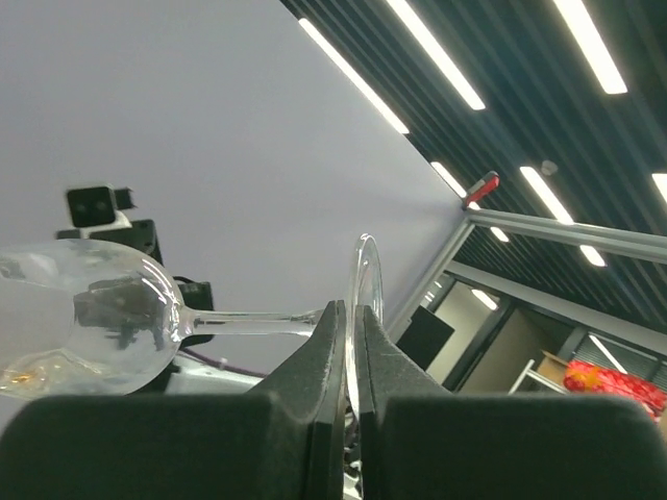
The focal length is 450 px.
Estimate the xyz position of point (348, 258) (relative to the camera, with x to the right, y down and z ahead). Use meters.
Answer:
(0.034, 0.019, 0.964)

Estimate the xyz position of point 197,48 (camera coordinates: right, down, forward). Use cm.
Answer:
(-23.2, -34.5, 78.0)

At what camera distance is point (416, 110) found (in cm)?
369.4

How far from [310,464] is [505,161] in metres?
3.680

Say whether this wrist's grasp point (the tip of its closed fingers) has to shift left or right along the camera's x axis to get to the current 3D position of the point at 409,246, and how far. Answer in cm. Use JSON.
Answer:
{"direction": "right", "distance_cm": 16.8}

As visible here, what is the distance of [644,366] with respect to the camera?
3.963 meters

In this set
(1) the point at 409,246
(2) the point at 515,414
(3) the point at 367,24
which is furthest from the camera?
(3) the point at 367,24

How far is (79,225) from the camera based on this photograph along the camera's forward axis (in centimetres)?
46.3

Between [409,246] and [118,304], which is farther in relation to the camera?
[409,246]

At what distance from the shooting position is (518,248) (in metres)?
4.632

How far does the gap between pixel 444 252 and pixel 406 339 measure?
0.275 m

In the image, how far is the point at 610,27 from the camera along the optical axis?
6.651ft

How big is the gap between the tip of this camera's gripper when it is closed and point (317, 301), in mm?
809

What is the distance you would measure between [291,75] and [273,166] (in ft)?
0.566

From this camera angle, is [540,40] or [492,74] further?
[492,74]

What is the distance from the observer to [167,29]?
29.80 inches

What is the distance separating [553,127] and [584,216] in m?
0.852

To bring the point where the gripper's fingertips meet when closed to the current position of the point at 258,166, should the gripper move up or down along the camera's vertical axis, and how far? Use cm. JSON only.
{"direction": "up", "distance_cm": 17.8}

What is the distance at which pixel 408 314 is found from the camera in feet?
3.407

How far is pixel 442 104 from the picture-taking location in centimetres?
337.8

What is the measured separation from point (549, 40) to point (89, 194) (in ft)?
8.342

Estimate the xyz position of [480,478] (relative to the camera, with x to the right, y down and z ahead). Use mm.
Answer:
(10, 16, 29)

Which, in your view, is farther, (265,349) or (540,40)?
(540,40)

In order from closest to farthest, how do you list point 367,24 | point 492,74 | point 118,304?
point 118,304 → point 492,74 → point 367,24

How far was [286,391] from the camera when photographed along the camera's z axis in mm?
77

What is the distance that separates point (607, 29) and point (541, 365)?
3315mm

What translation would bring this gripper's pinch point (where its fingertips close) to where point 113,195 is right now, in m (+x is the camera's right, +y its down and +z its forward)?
(-0.235, -0.077, 0.328)
